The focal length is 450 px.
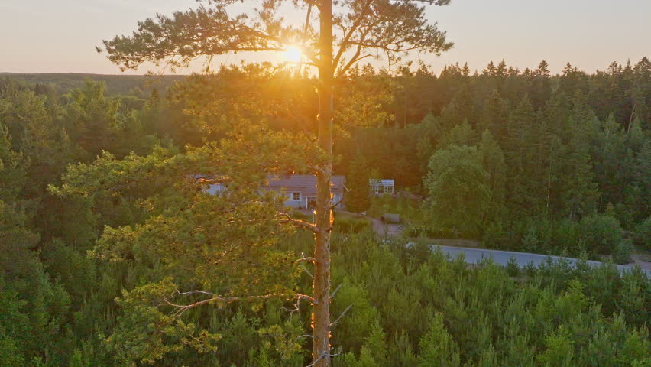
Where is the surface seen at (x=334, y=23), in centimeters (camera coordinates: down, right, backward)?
(-289, 16, -806)

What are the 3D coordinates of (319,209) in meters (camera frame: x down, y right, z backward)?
(0.48, -0.12, -8.08)

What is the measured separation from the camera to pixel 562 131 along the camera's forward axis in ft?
128

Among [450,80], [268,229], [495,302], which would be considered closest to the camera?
[268,229]

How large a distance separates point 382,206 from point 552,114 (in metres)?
17.9

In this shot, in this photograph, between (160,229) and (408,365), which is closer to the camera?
(160,229)

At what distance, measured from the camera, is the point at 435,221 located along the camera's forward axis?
35531 millimetres

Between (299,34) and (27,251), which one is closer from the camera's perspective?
(299,34)

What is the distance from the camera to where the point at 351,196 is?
4122 cm

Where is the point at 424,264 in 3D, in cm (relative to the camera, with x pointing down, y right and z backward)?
(368, 447, -2022)

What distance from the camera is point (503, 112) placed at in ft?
144

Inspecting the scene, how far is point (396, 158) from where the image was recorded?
54.0m

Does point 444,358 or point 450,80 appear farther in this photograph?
point 450,80

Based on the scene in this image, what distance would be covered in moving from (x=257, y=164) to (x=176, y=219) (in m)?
1.46

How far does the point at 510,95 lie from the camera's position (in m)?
58.3

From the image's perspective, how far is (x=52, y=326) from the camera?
17.0m

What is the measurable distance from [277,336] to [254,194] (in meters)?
2.85

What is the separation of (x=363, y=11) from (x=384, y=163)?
4599cm

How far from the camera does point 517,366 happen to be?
13086 mm

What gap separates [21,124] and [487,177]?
32859 millimetres

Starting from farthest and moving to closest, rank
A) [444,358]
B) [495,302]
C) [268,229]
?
[495,302] → [444,358] → [268,229]

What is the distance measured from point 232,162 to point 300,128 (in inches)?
88.7

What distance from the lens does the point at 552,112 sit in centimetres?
3822
